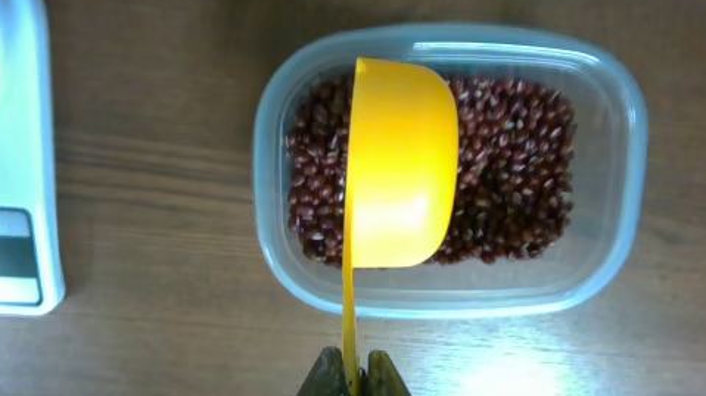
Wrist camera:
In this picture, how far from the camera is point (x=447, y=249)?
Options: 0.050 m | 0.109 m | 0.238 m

0.238 m

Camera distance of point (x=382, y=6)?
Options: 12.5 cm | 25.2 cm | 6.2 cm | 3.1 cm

25.2 cm

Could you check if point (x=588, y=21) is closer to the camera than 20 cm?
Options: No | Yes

No

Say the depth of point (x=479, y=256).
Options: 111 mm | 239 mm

239 mm

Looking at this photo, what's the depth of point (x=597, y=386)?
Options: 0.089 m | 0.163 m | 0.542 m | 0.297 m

0.297 m

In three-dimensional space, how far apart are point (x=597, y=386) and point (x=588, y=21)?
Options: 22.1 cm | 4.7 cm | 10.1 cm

22.1 cm

